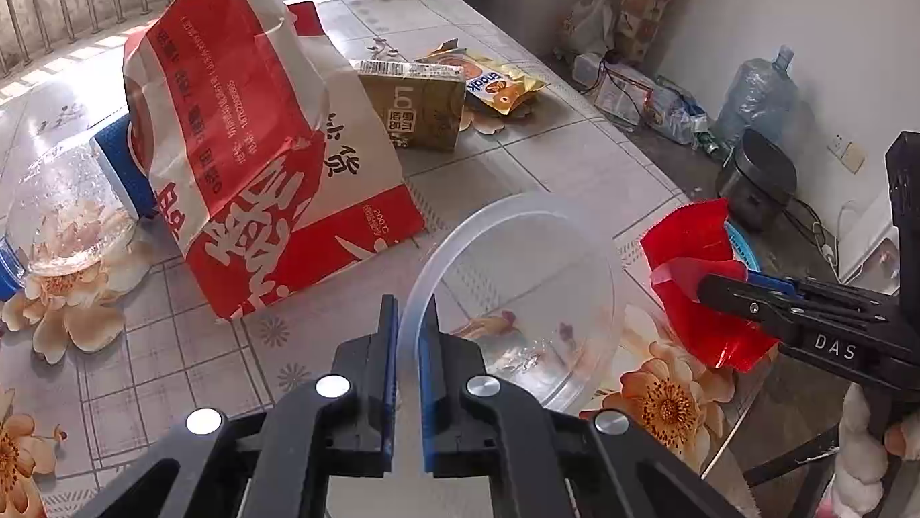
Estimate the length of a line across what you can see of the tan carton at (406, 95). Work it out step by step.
Real size ≈ 5.4 cm
Opposite edges: (401, 147), (410, 62)
Size in the image = √((410 - 401)² + (147 - 62)²) = 85 px
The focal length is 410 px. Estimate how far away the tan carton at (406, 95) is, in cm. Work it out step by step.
Distance = focal length · real size / size in the image = 410 · 5.4 / 85 = 26.0 cm
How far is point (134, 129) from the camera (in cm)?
16.0
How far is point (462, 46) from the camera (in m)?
0.39
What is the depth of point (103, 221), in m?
0.21
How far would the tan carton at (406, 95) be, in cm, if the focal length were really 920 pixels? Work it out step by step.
Distance = focal length · real size / size in the image = 920 · 5.4 / 85 = 58.4 cm
